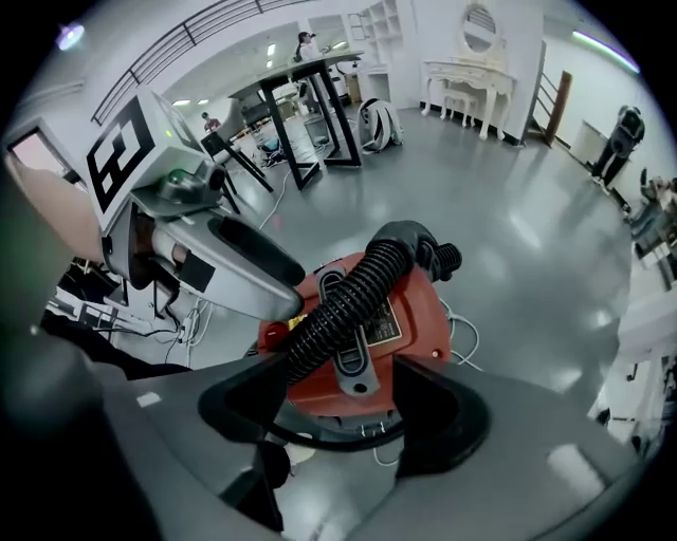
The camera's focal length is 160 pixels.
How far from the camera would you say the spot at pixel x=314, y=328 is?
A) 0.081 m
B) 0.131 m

B) 0.131 m

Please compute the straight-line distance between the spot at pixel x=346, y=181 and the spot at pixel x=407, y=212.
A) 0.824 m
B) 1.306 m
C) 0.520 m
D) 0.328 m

C) 0.520 m

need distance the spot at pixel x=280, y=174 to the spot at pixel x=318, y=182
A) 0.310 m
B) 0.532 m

B) 0.532 m

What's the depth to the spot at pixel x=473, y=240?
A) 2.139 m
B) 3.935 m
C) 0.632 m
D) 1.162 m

C) 0.632 m

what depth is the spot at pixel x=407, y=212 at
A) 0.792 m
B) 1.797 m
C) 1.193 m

A) 0.792 m

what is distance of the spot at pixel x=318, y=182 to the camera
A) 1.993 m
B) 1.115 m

B) 1.115 m

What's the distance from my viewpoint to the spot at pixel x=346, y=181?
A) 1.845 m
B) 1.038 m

B) 1.038 m

